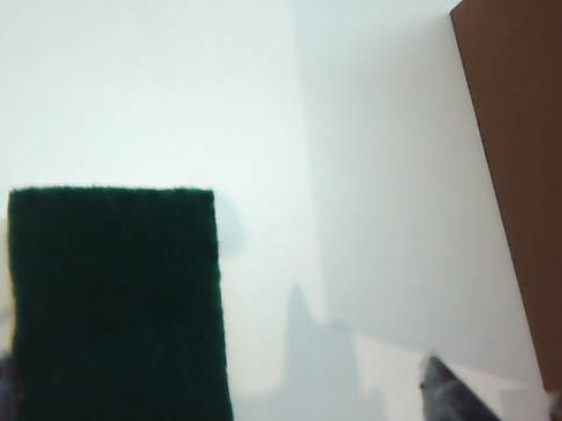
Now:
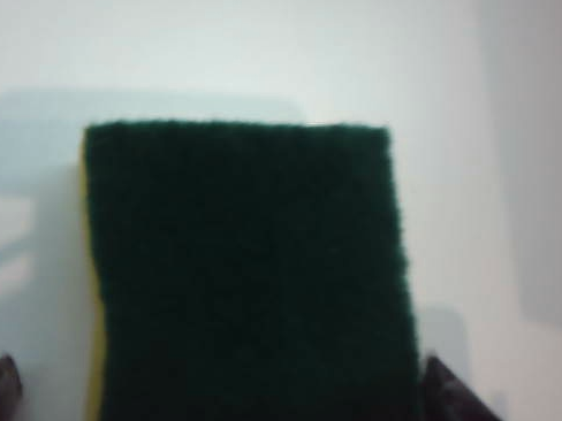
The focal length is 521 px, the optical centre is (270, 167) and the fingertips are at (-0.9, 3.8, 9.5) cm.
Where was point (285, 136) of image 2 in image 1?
[142, 196]
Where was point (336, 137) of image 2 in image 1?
[178, 196]
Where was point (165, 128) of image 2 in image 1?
[62, 191]
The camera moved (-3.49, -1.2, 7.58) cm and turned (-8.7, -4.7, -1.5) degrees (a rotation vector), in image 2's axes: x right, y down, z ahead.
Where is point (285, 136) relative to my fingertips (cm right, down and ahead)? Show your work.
Same point in image 1: (142, 196)
Lens distortion: small
Corrected for the turn = (142, 196) rotated by (8.7, 4.7, 1.5) degrees = (187, 114)
Disparity in x = 187 − 285 = -98 px
Pixels from centre = 187 − 270 = -83 px
Depth = (focal length × move right − pixels from centre × move ahead) / disparity = (521 × (-3.49) − (-83) × 7.58) / (-98) = (-1818.29 − (-629.14)) / (-98) = -1189.15 / (-98) = 12.1 cm
Right of the camera = (x − centre x) × depth / focal length = (285 − 270) × 12.1 / 521 = 0.3 cm
Down from the camera = (y − centre y) × depth / focal length = (136 − 167) × 12.1 / 521 = -0.7 cm
From the fingertips = (right, down, depth) − fingertips = (0.3, -0.7, 12.1) − (-0.9, 3.8, 9.5) = (1.2, -4.5, 2.6) cm
Between the fingers? no
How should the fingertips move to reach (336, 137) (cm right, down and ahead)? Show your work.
Same point in image 1: (178, 196)
Lens distortion: small
Corrected for the turn = (178, 196) rotated by (8.7, 4.7, 1.5) degrees = (222, 115)
Disparity in x = 222 − 336 = -114 px
Pixels from centre = 222 − 270 = -48 px
Depth = (focal length × move right − pixels from centre × move ahead) / disparity = (521 × (-3.49) − (-48) × 7.58) / (-114) = (-1818.29 − (-363.84)) / (-114) = -1454.45 / (-114) = 12.8 cm
Right of the camera = (x − centre x) × depth / focal length = (336 − 270) × 12.8 / 521 = 1.6 cm
Down from the camera = (y − centre y) × depth / focal length = (137 − 167) × 12.8 / 521 = -0.7 cm
From the fingertips = (right, down, depth) − fingertips = (1.6, -0.7, 12.8) − (-0.9, 3.8, 9.5) = (2.5, -4.5, 3.3) cm
Between the fingers? no
